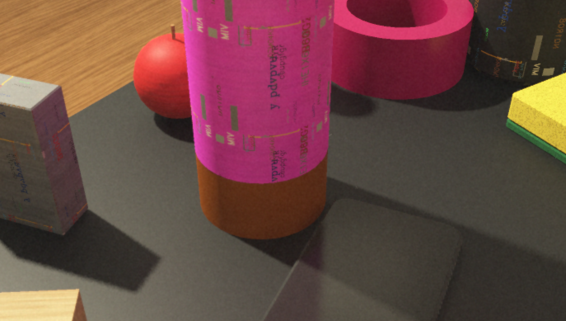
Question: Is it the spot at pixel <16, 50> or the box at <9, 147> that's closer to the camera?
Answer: the box at <9, 147>

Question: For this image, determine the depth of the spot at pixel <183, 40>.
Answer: 0.469 m

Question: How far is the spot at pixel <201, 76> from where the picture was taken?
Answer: 0.345 m

